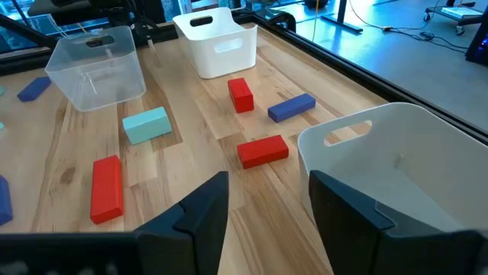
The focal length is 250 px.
From the camera's view, which way should the gripper move to reach the teal block located at (x=146, y=125): right or left?
Answer: left
Is the teal block located at (x=146, y=125) more or less of a hazard to an arm working on the left side of the view than to one on the right?
Answer: more
